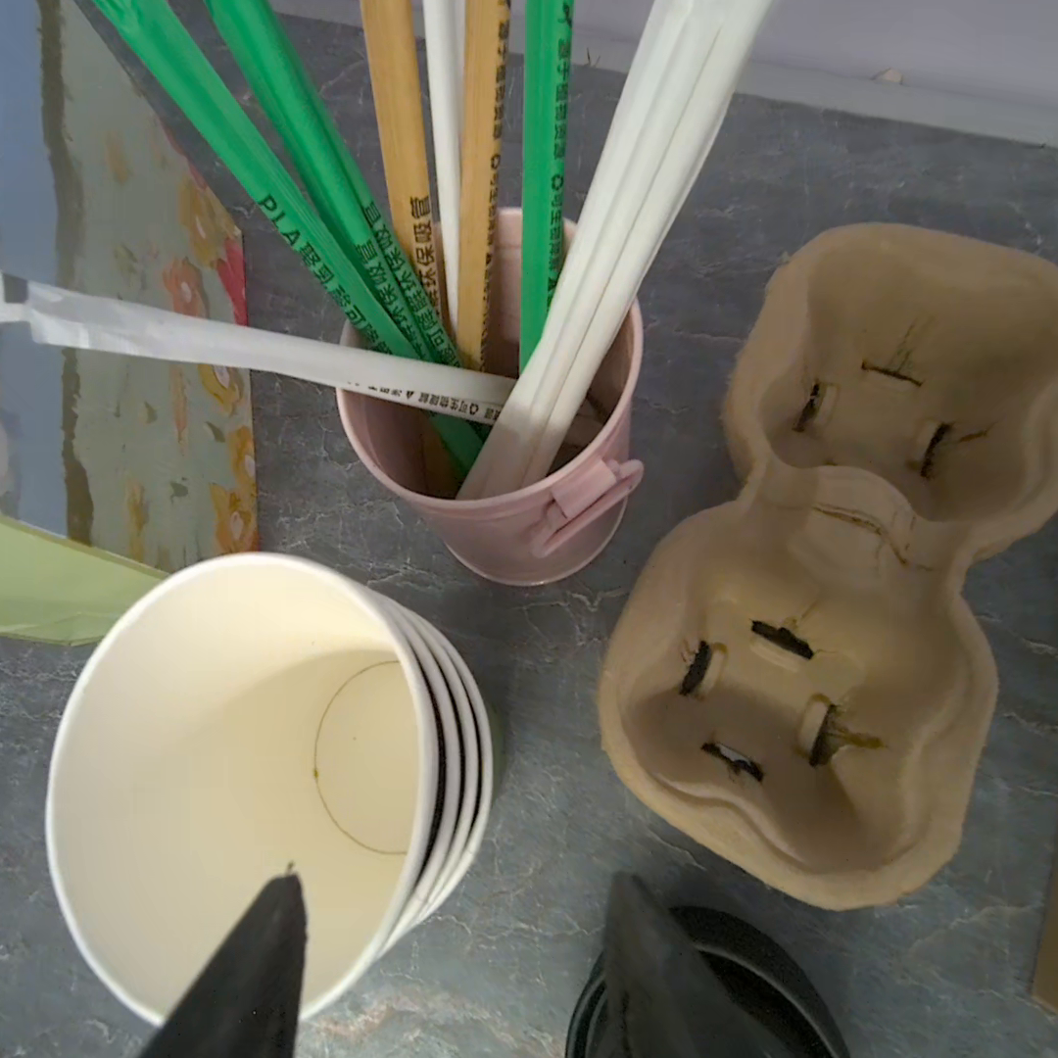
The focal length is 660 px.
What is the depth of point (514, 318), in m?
0.243
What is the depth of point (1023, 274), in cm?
22.3
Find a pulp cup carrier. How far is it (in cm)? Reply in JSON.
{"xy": [826, 583], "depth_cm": 22.0}
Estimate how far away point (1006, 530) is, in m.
0.205
